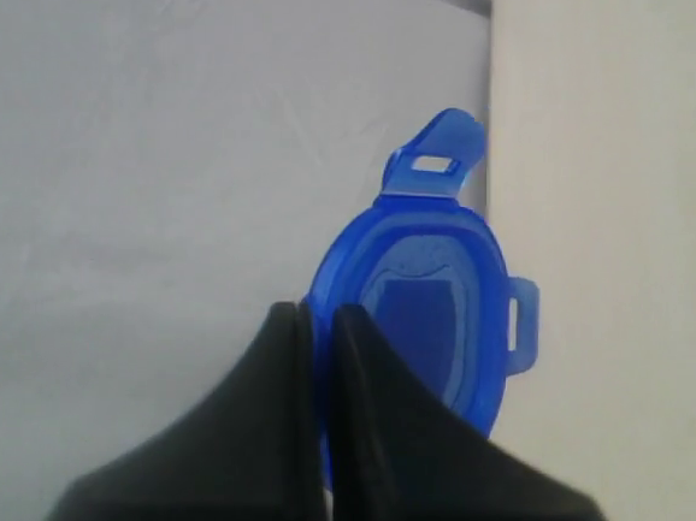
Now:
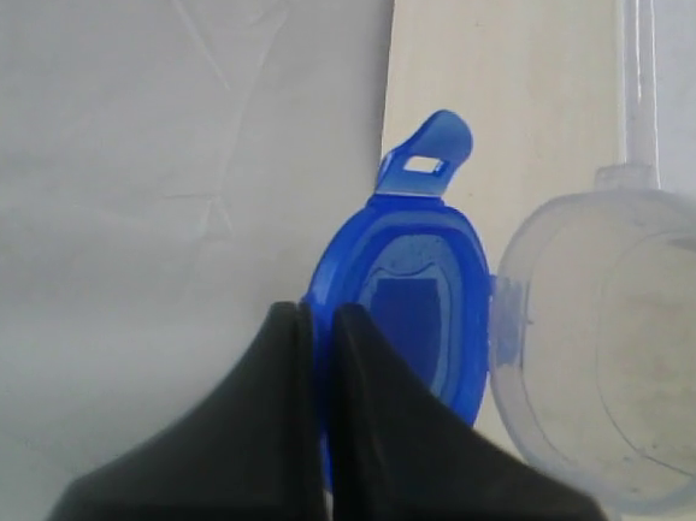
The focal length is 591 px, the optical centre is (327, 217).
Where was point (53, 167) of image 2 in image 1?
[181, 248]
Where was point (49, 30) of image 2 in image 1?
[190, 116]
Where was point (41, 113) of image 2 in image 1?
[175, 194]
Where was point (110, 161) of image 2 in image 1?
[235, 246]
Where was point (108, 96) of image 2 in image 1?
[239, 182]
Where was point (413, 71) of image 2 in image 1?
[537, 176]
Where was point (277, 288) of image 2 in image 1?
hidden
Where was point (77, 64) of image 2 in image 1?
[213, 149]
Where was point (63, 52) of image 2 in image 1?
[201, 137]
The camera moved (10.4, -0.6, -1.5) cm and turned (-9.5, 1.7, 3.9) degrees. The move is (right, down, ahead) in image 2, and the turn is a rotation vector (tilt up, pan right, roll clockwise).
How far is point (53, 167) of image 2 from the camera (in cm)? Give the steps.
Same point in image 1: (181, 248)
Lens distortion: small
Corrected for the turn = (181, 248) rotated by (9.5, -1.7, -3.9) degrees = (161, 160)
Parallax in x = 161 - 53 = 108 px
Pixels from centre = 161 - 327 = -166 px
Depth = (focal length * move right - pixels from centre * move ahead) / parallax = (591 * 10.4 - (-166) * (-1.5)) / 108 = (6146.4 - 249) / 108 = 5897.4 / 108 = 54.6 cm
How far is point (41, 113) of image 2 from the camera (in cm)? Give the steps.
Same point in image 1: (175, 194)
Lens distortion: small
Corrected for the turn = (175, 194) rotated by (9.5, -1.7, -3.9) degrees = (148, 105)
Parallax in x = 148 - 41 = 107 px
Pixels from centre = 148 - 327 = -179 px
Depth = (focal length * move right - pixels from centre * move ahead) / parallax = (591 * 10.4 - (-179) * (-1.5)) / 107 = (6146.4 - 268.5) / 107 = 5877.9 / 107 = 54.9 cm
